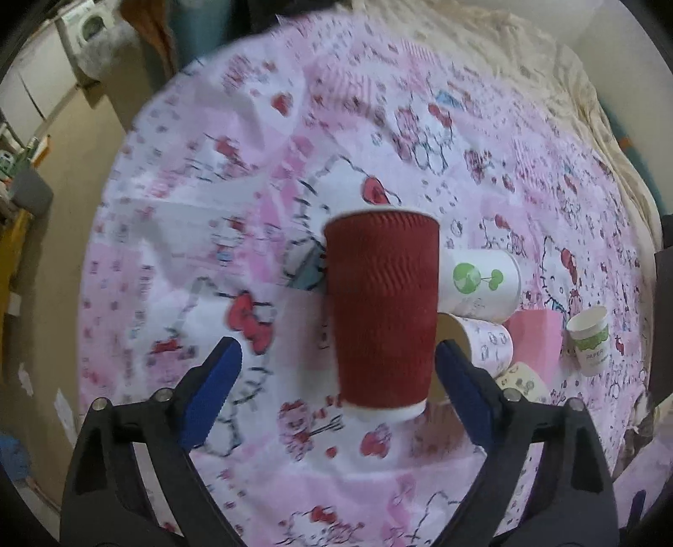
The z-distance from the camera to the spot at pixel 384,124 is 26.9 cm.
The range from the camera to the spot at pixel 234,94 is 20.2 cm.
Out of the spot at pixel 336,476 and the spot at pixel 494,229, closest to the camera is the spot at pixel 336,476.
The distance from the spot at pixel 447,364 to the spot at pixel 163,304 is 19.4 cm.
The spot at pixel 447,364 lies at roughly 10.0 cm from the camera.
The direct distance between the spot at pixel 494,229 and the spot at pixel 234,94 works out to 32.7 cm.
